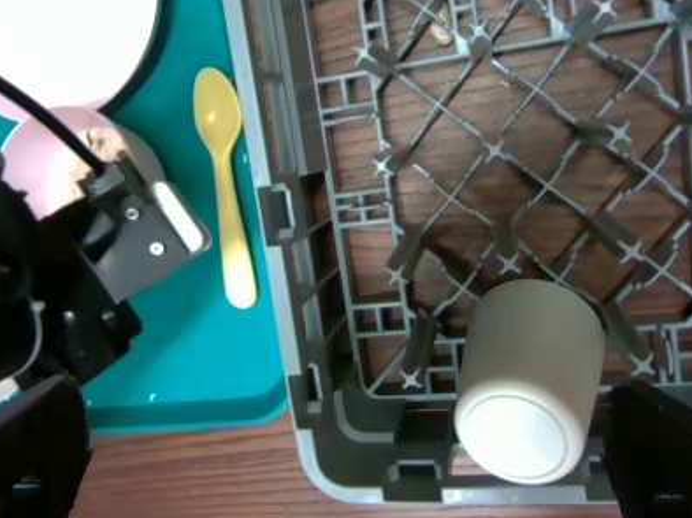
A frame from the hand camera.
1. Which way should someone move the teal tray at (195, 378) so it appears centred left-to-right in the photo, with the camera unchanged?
right
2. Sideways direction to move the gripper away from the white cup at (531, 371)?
left
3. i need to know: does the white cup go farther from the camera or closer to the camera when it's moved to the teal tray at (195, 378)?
farther
